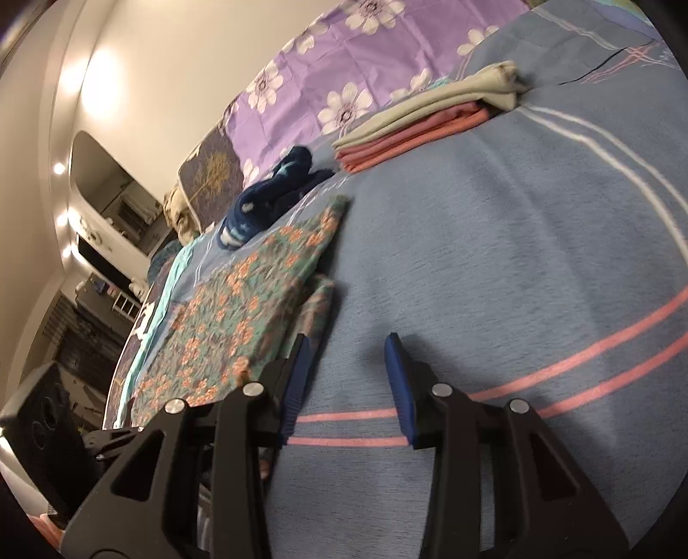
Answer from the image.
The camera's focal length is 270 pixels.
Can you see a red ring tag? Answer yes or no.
no
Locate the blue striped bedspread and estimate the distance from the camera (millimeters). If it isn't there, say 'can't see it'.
(x=516, y=267), 98 millimeters
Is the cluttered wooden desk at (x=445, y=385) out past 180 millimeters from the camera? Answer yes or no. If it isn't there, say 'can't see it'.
can't see it
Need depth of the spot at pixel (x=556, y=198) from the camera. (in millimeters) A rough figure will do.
94
